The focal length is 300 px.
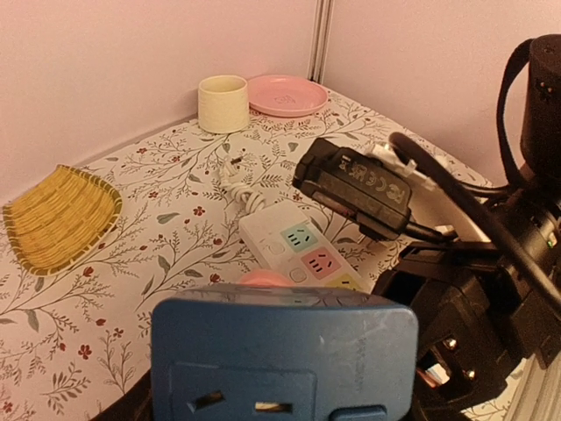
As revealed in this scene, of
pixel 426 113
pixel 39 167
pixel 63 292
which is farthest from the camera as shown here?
pixel 426 113

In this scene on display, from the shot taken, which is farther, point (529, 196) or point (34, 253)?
point (34, 253)

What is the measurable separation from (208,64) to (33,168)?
16.01 inches

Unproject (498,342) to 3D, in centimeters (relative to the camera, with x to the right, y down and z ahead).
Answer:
(9.1, 5.6, 9.1)

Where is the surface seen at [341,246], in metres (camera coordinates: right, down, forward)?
(0.082, 0.052, 0.378)

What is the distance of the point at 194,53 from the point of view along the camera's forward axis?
53.1 cm

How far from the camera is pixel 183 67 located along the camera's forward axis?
53.7cm

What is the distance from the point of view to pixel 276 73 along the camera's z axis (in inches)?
28.35

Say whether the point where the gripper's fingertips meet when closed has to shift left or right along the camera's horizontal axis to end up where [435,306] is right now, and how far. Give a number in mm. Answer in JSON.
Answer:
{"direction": "right", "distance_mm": 60}

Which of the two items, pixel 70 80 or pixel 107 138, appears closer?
pixel 70 80

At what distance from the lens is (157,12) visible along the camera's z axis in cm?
42.5

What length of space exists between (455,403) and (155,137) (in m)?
0.574

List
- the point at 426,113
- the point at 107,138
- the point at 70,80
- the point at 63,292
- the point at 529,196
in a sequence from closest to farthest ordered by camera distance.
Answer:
the point at 529,196 → the point at 63,292 → the point at 70,80 → the point at 107,138 → the point at 426,113

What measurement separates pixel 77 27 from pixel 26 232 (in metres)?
0.326

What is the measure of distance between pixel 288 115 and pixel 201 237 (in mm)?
332

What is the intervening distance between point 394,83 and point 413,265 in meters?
0.653

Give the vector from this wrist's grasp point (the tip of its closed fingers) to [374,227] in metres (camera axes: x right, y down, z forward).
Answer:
(0.041, -0.043, 0.028)

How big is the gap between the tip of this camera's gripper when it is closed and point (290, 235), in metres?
0.255

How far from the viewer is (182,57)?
1.708ft

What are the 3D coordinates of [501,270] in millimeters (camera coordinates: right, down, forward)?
(82, 23, 86)

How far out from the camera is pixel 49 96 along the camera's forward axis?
374mm

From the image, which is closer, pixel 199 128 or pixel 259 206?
pixel 259 206

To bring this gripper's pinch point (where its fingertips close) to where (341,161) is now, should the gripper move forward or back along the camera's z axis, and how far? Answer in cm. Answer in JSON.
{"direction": "forward", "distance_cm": 2.7}

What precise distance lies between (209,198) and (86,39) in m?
0.343

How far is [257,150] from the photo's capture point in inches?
20.18

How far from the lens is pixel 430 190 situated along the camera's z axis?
11.8 centimetres

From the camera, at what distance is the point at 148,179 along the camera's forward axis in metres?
0.442
